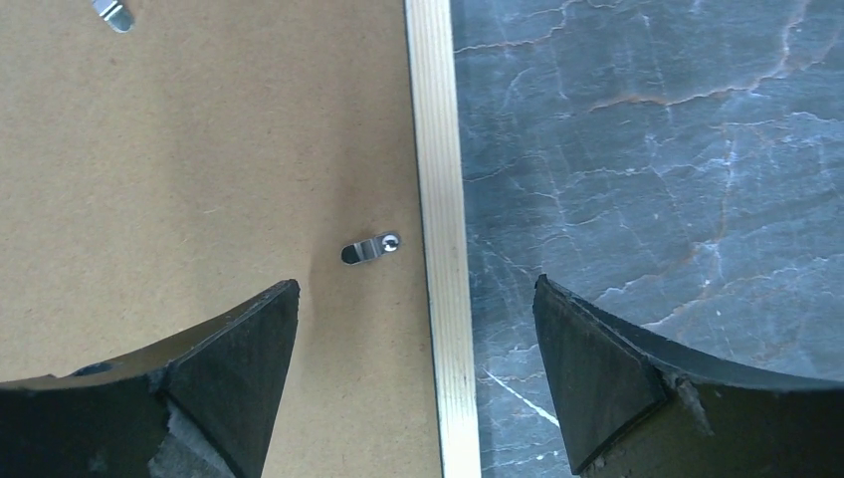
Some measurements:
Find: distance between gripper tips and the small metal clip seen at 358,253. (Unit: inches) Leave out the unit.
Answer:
1.3
